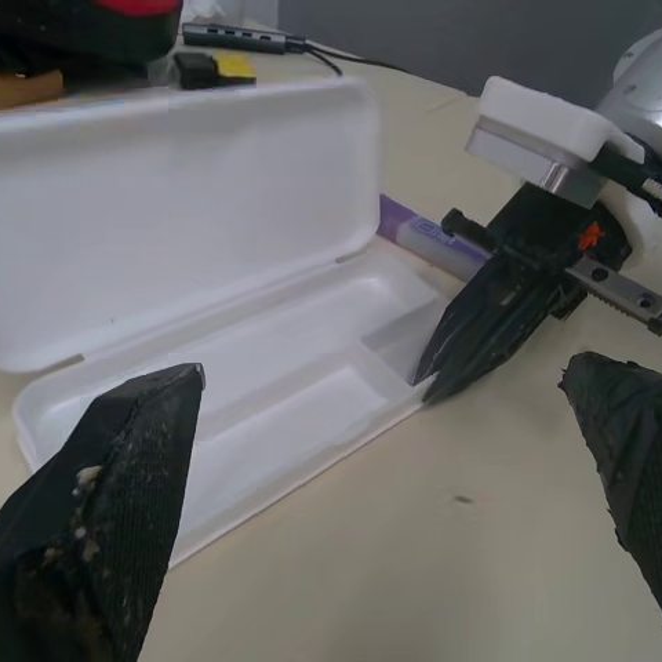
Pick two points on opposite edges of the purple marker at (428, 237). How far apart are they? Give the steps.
True span ≈ 2.4 cm
Edge pixels: (419, 256), (436, 223)
Span in pixels = √((436 − 419)² + (256 − 223)²) = 37 px
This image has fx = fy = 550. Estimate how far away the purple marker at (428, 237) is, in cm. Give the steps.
Depth = focal length × true span ÷ span in pixels = 550 × 2.4 ÷ 37 = 35.7 cm
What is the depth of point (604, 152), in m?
0.194
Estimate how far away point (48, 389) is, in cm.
21.8
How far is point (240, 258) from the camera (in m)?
0.270
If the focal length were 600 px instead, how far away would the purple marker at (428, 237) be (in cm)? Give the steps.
Depth = focal length × true span ÷ span in pixels = 600 × 2.4 ÷ 37 = 38.9 cm
